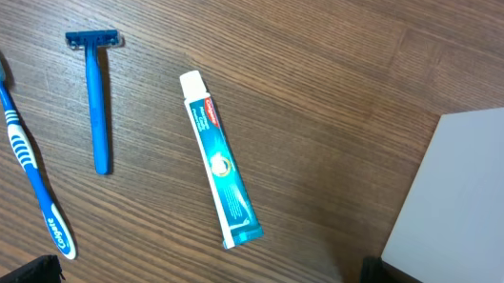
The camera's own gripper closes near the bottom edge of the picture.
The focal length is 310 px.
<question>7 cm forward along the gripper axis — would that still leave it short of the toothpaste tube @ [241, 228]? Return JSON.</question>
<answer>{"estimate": true}</answer>
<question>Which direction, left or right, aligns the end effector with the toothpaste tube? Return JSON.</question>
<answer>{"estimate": "right"}</answer>
